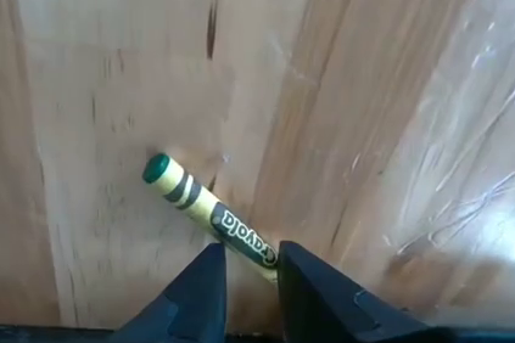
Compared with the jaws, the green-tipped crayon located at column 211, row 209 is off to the left.
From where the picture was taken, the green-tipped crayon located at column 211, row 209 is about 10.0 cm away.
